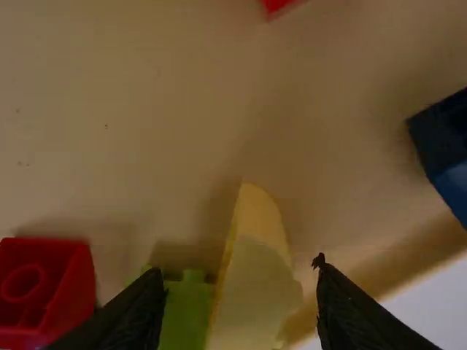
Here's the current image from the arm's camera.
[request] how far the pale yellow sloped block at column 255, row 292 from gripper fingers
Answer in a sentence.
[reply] From the end effector fingertips to the pale yellow sloped block at column 255, row 292 it is 0.7 inches.
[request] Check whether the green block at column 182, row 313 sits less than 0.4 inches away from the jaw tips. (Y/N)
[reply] N
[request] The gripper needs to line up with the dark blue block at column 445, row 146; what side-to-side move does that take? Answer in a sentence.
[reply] The off-center distance of the dark blue block at column 445, row 146 from the gripper centerline is 2.0 inches right.
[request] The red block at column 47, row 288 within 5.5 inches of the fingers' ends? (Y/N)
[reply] Y
